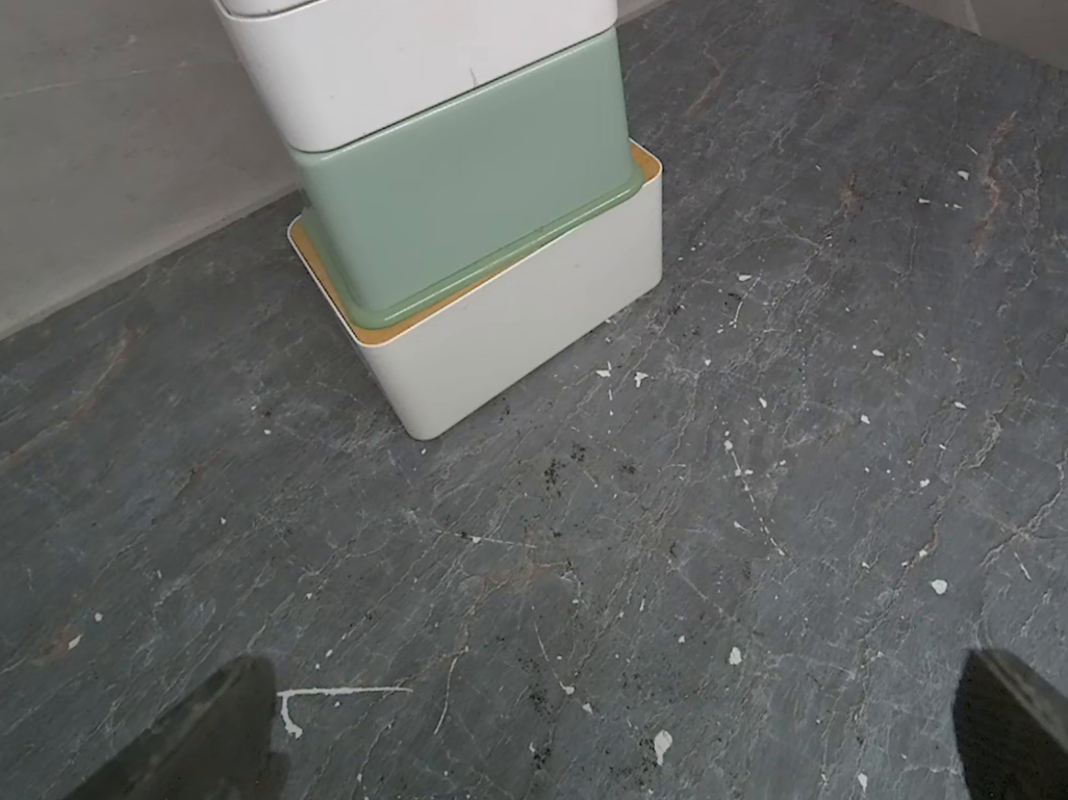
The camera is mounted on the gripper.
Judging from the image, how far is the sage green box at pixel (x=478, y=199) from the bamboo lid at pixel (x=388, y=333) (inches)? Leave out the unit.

3.3

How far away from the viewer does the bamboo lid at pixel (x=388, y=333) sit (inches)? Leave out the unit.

14.7

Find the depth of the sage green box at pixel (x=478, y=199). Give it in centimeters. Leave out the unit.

37.0

